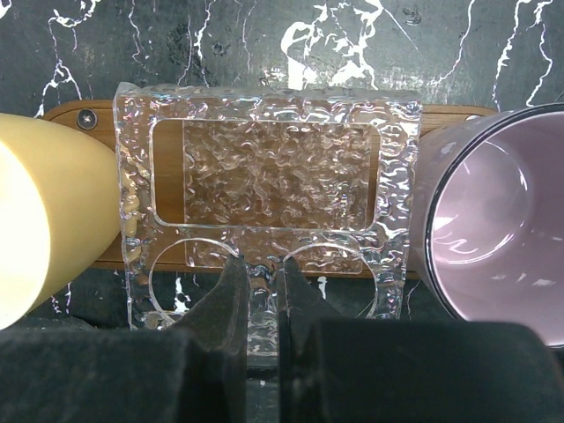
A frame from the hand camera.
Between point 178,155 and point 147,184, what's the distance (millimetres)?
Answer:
15 millimeters
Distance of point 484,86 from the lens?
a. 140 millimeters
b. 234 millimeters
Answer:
b
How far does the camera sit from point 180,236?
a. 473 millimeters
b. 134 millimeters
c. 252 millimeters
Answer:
b
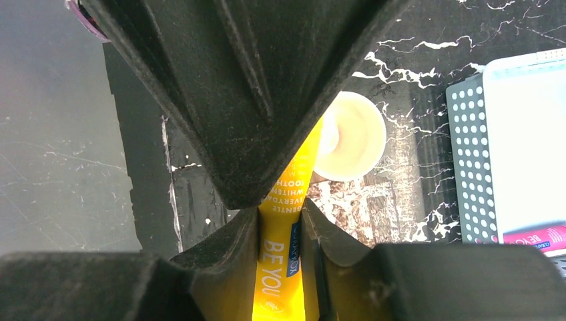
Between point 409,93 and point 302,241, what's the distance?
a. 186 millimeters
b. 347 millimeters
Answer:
b
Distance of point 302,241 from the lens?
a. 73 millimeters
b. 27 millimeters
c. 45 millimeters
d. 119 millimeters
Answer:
d
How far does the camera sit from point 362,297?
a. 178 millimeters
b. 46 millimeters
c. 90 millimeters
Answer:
b
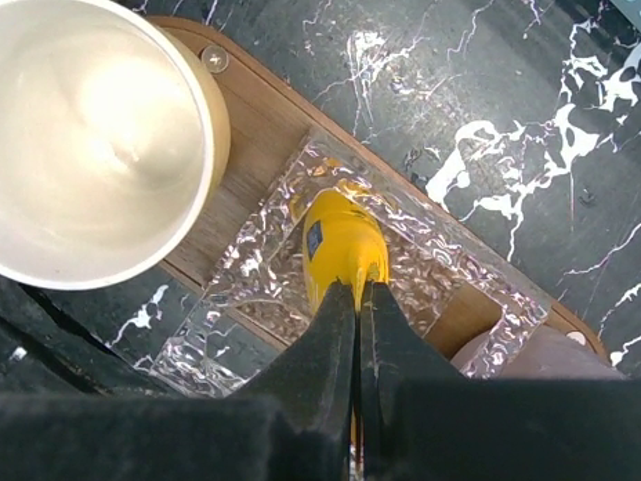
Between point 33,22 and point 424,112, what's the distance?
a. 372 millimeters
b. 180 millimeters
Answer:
b
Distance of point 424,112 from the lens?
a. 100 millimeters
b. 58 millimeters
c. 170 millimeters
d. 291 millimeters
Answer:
d
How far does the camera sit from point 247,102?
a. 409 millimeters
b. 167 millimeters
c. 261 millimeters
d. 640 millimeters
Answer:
c
